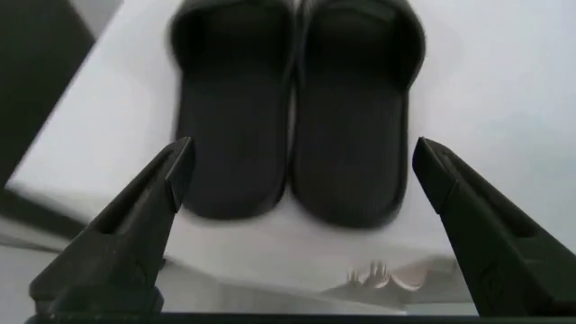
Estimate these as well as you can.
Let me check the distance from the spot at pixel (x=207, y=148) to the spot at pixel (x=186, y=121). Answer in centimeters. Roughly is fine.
~3 centimeters.
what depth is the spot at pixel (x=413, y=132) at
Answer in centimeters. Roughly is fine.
~24 centimeters.
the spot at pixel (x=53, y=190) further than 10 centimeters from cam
Yep.
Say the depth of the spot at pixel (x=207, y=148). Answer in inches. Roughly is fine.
~8 inches.
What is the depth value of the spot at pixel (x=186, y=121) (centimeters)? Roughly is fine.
~22 centimeters.
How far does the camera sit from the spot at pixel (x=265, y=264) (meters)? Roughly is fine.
~0.19 meters.
